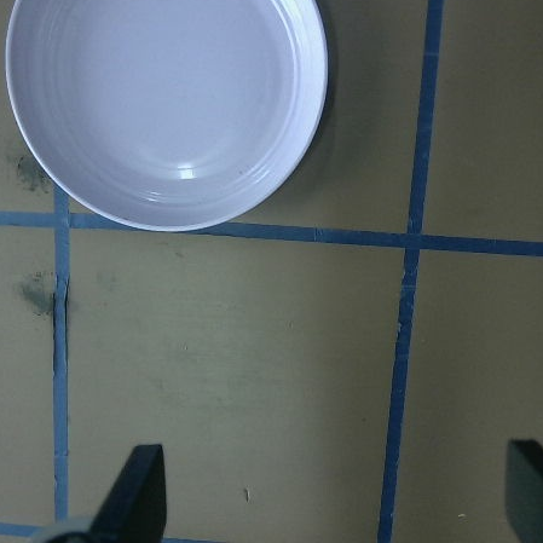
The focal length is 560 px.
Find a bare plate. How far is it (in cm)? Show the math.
Pixel: (162, 85)
Opposite edges: (9, 97), (325, 97)
Size in the image = 325 - 9 = 316 px
Physical size ≈ 19.7 cm
Distance = focal length · physical size / size in the image = 560 · 19.7 / 316 = 34.9 cm
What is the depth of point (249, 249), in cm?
38.3
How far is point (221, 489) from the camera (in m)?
0.411
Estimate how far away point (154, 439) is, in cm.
40.8
